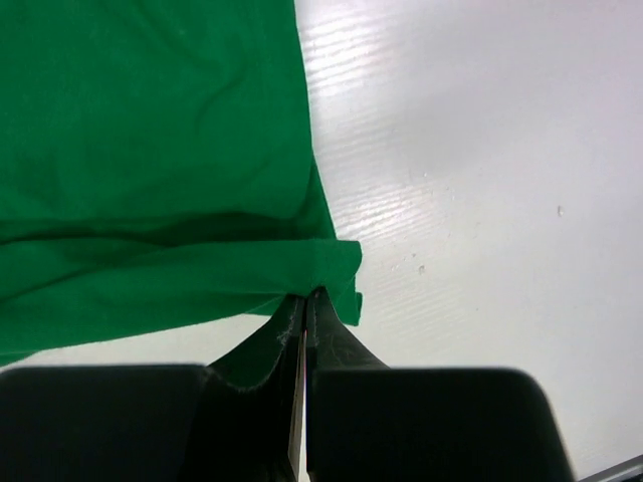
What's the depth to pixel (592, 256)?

9.9 inches

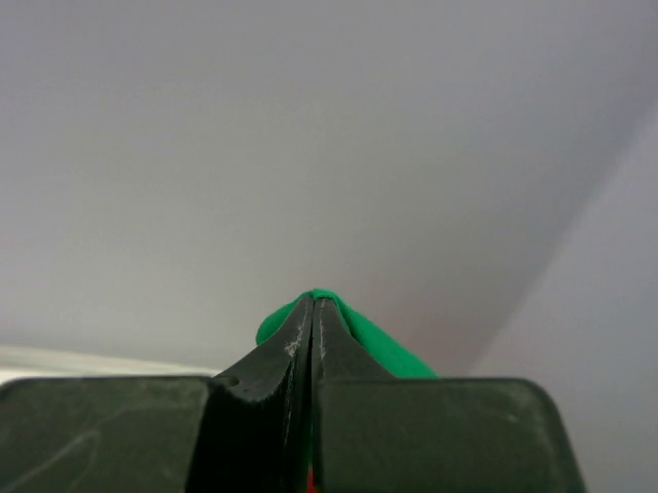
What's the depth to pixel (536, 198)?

20.8 inches

